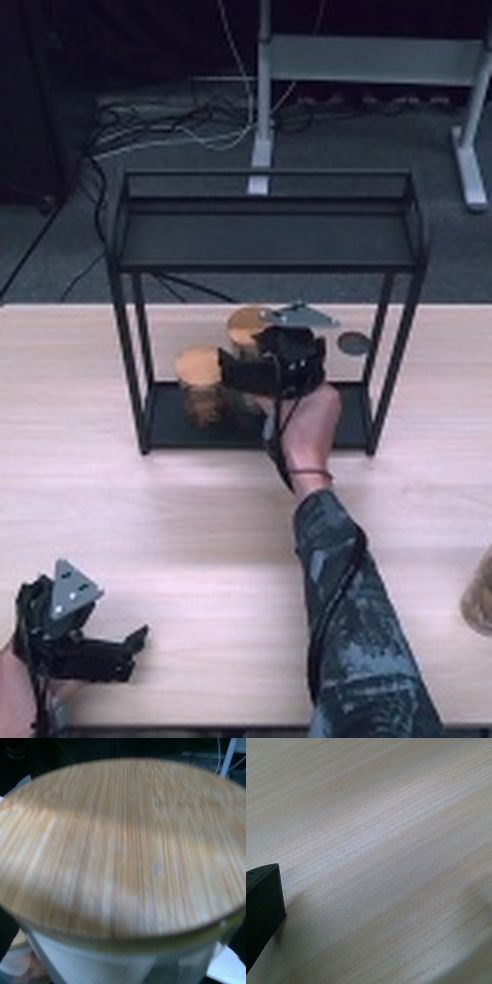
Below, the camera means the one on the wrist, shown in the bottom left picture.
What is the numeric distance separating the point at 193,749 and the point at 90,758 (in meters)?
0.931

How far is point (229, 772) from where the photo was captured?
1.776 meters

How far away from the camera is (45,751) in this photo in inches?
56.10

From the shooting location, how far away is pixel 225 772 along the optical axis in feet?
5.505

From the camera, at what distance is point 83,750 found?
1.415 metres

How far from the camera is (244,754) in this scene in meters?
1.674

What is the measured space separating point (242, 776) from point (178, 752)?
20.86 inches

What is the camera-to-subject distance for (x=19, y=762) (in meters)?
1.392

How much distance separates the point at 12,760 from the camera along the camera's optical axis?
4.369ft

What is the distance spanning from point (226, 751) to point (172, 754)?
1.693ft

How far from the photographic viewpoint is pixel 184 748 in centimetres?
191.8

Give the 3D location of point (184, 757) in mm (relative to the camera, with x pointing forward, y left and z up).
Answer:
(1963, -517, 874)

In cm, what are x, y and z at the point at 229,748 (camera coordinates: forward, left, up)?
(156.4, -69.2, 74.2)

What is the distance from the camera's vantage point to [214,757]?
6.119ft

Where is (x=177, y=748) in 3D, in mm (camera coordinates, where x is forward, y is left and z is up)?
(1934, -452, 942)
